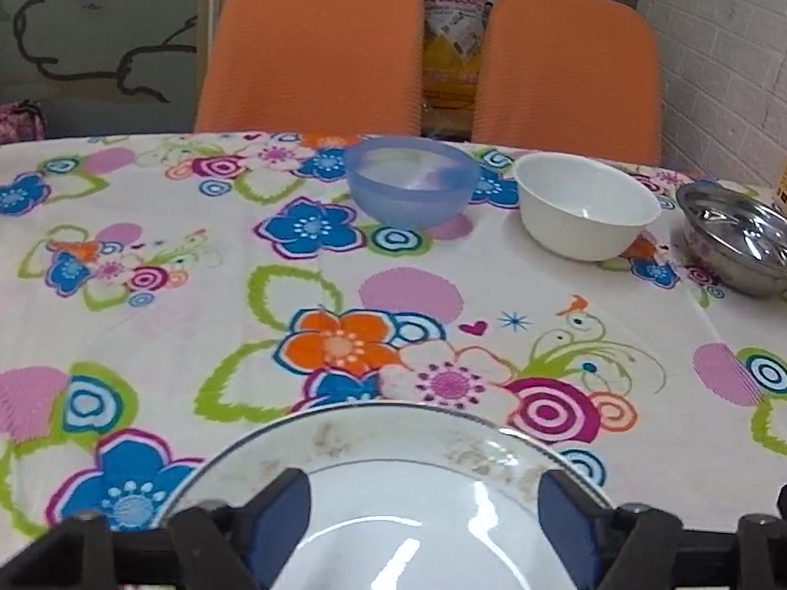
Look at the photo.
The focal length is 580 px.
> I need the image direction: is the blue bowl at column 400, row 195 up or down from the plate at column 362, row 578 in this shot?
up
> In camera depth, does carrying the plate at column 362, row 578 to the blue bowl at column 400, row 195 take it farther from the lens or closer to the lens?
farther
> Is the blue bowl at column 400, row 195 too wide to fit between the fingers when they open to 50 mm?
yes
> Is the white bowl at column 593, row 223 on the right-hand or left-hand side of the blue bowl at column 400, row 195 in this picture?
right
> To get to the plate at column 362, row 578, must the white bowl at column 593, row 223 move right or left in the picture?
left
> Which direction in the image, down or up, should the steel bowl at column 734, row 219 be moved toward the plate at column 362, row 578?
down
> Which way, up or down in the image, would the white bowl at column 593, row 223 have to slide to end up at the plate at column 362, row 578?
down
> Answer right or left: where is the blue bowl at column 400, row 195 relative to the steel bowl at column 734, row 219 in the photo?
left
